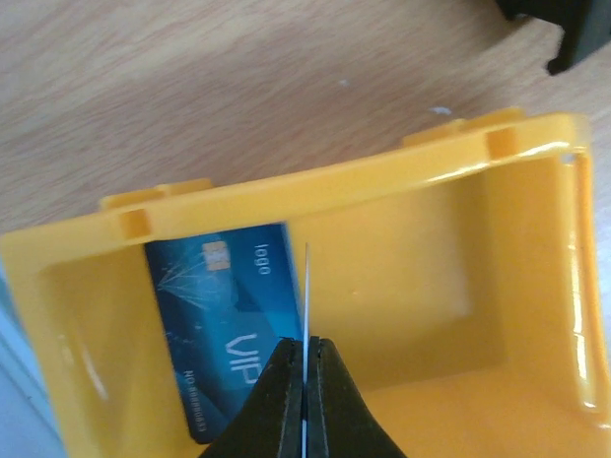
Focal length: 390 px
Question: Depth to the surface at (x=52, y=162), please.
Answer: 16.3 centimetres

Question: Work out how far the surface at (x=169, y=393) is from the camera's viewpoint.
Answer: 15.6 centimetres

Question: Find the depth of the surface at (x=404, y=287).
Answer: 17.4 centimetres

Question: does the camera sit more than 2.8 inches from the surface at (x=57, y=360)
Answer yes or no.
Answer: yes

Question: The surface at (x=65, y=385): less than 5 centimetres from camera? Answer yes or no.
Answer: no

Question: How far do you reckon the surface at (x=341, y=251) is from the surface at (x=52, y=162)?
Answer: 13.1 centimetres

